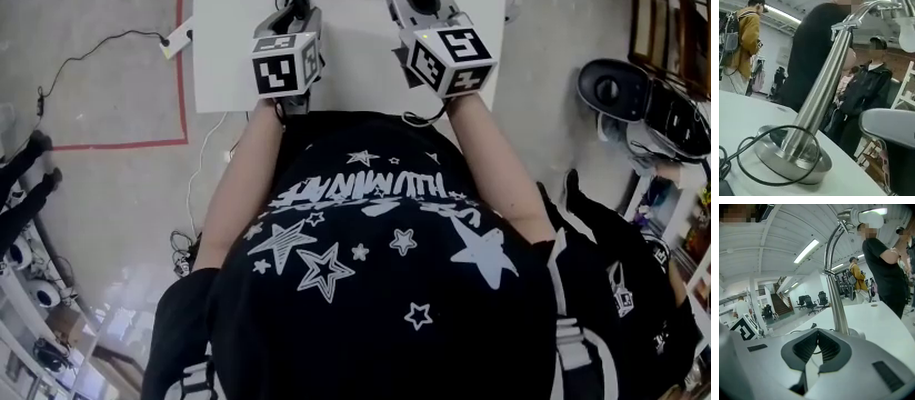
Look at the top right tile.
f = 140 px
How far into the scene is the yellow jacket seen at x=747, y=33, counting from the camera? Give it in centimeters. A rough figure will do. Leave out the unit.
139
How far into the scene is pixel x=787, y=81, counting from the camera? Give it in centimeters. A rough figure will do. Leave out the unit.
97
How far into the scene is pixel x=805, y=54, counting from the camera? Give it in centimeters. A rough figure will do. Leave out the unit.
90
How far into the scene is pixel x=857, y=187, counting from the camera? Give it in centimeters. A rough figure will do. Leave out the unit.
29
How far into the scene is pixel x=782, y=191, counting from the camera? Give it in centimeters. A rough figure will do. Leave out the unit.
16
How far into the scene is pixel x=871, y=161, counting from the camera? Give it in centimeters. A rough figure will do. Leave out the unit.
234
